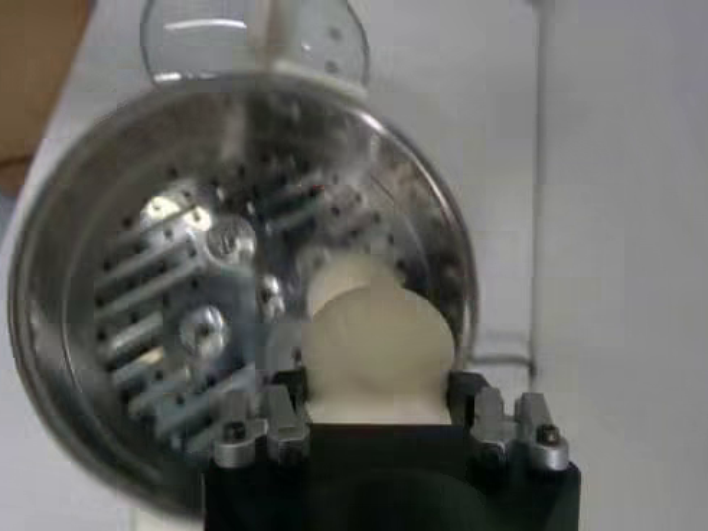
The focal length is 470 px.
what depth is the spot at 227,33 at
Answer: roughly 602 mm
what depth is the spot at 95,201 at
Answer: roughly 356 mm
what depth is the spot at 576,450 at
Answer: roughly 473 mm
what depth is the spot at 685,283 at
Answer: roughly 396 mm
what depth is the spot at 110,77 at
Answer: roughly 561 mm
